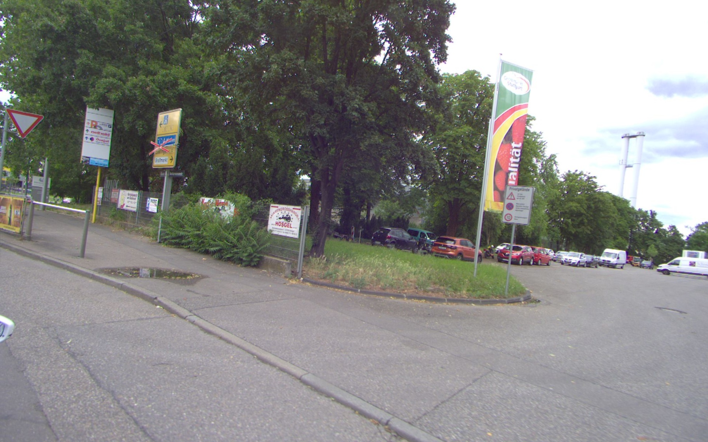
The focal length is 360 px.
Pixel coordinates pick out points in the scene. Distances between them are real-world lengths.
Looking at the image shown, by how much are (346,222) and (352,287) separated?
21701mm

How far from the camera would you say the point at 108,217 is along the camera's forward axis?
1687 cm

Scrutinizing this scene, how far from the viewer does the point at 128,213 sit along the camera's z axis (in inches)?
609

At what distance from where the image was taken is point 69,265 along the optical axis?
6873mm

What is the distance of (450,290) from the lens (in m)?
8.94

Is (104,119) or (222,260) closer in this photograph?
(222,260)

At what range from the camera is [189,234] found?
1018 cm

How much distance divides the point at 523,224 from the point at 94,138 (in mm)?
17919

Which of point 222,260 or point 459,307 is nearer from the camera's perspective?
point 459,307

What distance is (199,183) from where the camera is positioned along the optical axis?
463 inches

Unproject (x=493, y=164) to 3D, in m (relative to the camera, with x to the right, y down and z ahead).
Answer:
(5.02, -2.35, 13.25)

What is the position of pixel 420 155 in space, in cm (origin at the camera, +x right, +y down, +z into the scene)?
(166, -187, 935)

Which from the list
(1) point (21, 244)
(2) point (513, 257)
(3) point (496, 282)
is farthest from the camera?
(2) point (513, 257)

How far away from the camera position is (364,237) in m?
33.4

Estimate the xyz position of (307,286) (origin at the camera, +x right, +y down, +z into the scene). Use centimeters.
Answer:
(-100, 112, 758)

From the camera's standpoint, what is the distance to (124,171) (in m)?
18.6

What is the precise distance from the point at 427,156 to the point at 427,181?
0.98 m

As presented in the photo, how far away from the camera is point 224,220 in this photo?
9.63 m

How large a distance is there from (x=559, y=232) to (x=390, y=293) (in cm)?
7560

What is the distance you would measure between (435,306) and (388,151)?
377 centimetres

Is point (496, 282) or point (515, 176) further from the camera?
point (515, 176)

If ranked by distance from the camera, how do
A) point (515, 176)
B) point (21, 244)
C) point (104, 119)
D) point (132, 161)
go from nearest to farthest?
point (21, 244), point (515, 176), point (104, 119), point (132, 161)

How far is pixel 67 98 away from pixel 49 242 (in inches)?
449
